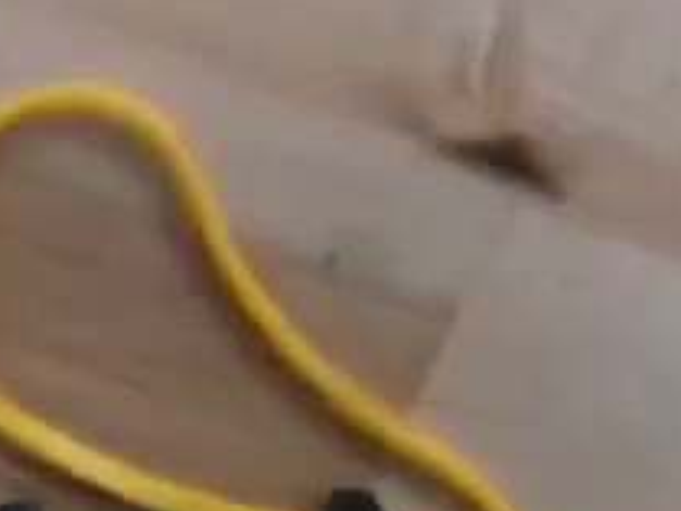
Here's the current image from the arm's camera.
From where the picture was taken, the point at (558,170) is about 104 millimetres away.
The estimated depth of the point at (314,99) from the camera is 99 millimetres.
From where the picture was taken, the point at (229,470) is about 107 millimetres away.
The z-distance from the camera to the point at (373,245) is 103 millimetres.
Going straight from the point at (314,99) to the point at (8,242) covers 31 millimetres.
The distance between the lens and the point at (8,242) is 98 millimetres.
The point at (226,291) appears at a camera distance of 102 millimetres.
